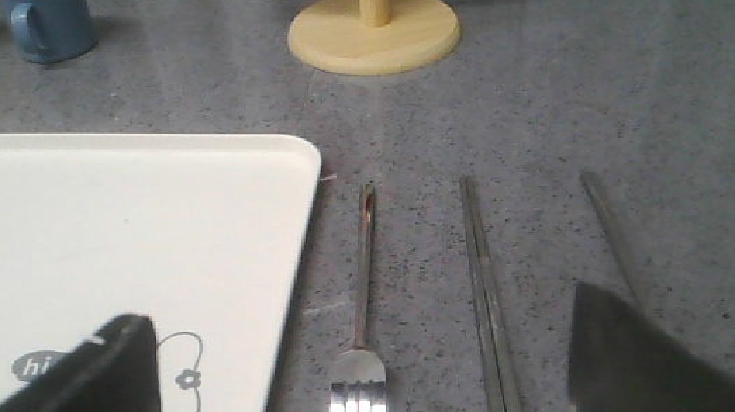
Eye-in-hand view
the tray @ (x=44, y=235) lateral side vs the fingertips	left
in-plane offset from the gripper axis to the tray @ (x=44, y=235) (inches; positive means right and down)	(-7, 4)
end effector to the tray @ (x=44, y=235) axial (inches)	10
